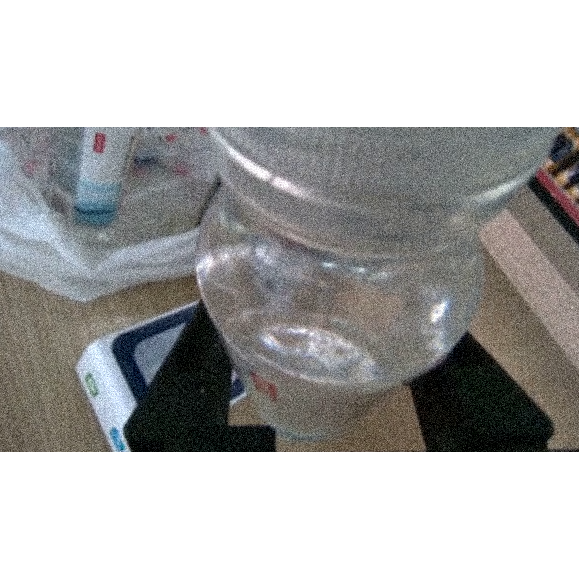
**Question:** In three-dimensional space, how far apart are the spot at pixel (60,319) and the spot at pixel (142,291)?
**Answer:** 7.1 cm.

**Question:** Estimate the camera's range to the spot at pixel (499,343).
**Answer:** 37.2 cm.

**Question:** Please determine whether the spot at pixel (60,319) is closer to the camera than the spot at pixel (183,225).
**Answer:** Yes.

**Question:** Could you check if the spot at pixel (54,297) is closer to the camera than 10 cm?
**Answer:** No.

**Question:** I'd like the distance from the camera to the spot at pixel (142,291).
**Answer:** 30.8 cm.

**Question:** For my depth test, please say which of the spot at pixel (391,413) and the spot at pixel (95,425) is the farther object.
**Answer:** The spot at pixel (391,413).

